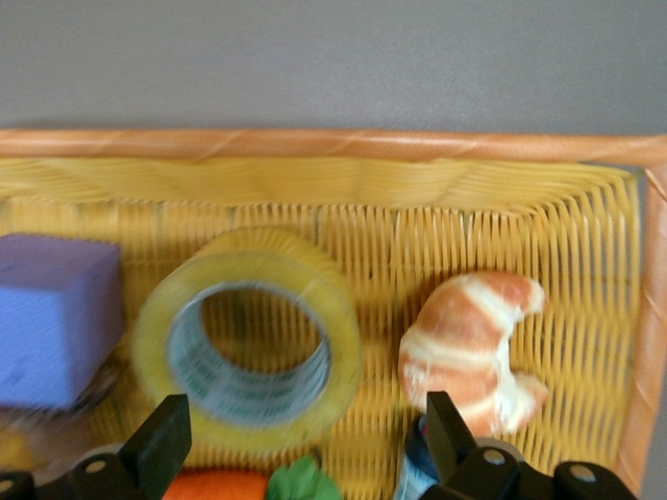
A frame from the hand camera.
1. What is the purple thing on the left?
A purple block
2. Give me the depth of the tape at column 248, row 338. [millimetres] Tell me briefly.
Around 248 mm.
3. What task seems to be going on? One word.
Picking
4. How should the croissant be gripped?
Gently, around its middle
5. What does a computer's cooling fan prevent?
Overheating
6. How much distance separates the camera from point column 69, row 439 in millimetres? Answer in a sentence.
I'd estimate 232 mm.
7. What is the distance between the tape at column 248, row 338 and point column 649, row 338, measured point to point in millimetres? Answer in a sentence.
I'd say 210 mm.
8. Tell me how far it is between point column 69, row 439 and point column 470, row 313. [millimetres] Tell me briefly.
About 238 mm.
